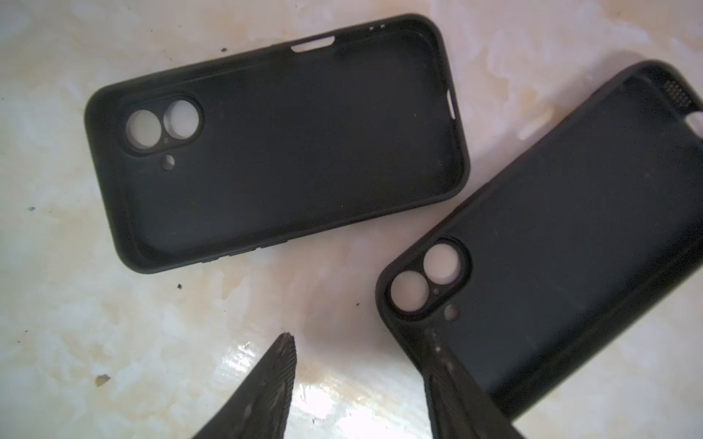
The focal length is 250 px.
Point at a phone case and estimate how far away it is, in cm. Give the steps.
Pixel: (328, 142)
Opposite edges: (100, 186), (454, 101)
Size in the image = √((454 - 100)² + (186 - 101)²) = 364 px
Actual size ≈ 15.1 cm
Distance from the camera = focal length · actual size / size in the image = 250 · 15.1 / 364 = 10.4 cm
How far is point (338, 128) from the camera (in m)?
0.106
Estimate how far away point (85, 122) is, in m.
0.099
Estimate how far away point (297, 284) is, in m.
0.108
